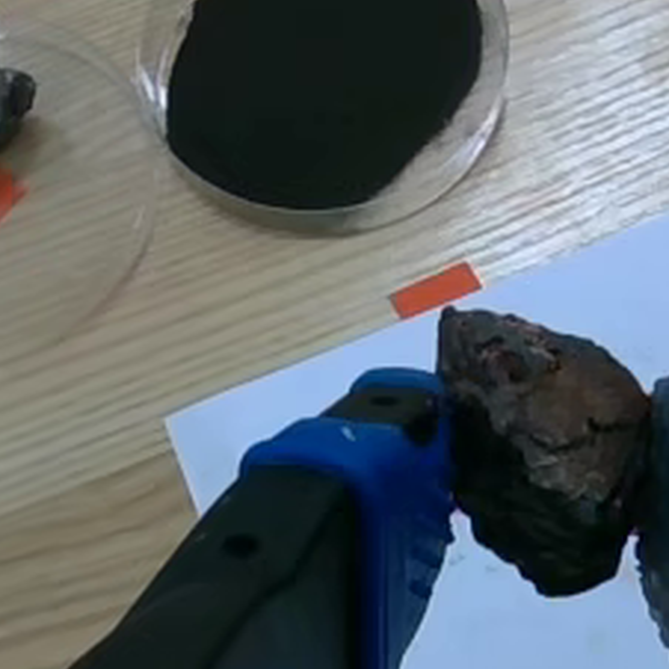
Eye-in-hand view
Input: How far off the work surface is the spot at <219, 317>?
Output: Its height is 0.0cm.
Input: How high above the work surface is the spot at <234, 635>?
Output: Its height is 15.0cm.
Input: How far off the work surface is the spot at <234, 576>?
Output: Its height is 14.3cm.
